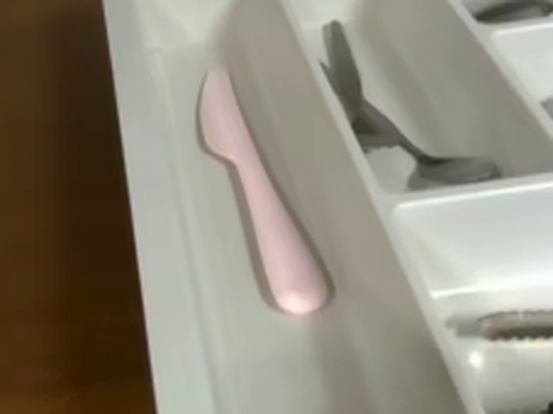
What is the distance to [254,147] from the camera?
398 mm

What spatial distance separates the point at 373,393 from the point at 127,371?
0.09 meters

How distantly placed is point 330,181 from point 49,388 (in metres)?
0.15

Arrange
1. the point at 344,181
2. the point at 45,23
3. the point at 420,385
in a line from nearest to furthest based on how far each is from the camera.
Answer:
1. the point at 420,385
2. the point at 344,181
3. the point at 45,23

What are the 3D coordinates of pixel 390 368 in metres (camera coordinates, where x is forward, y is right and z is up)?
(0.300, 0.040, -0.059)

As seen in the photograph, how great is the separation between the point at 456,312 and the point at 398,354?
4.7cm

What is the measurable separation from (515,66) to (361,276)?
6.07 inches

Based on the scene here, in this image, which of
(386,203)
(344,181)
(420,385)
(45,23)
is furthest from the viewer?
(45,23)

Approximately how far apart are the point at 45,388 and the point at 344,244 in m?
0.13

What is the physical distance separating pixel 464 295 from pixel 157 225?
0.425ft

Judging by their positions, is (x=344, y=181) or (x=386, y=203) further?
(x=344, y=181)

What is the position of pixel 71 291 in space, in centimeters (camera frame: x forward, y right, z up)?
(33.2, -8.8, -3.6)

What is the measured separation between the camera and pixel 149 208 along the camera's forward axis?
0.30 m

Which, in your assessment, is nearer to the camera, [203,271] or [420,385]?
[420,385]

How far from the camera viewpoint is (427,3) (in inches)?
17.23

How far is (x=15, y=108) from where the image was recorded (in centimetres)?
41.9

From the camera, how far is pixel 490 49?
382mm

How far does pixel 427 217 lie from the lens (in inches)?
12.20

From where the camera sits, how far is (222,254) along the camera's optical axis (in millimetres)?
347

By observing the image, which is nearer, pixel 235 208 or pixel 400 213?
pixel 400 213

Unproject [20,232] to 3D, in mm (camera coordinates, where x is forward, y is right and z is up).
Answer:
(355, -118, -12)

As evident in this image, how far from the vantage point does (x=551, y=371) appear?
312 mm

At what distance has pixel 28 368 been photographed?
304 millimetres
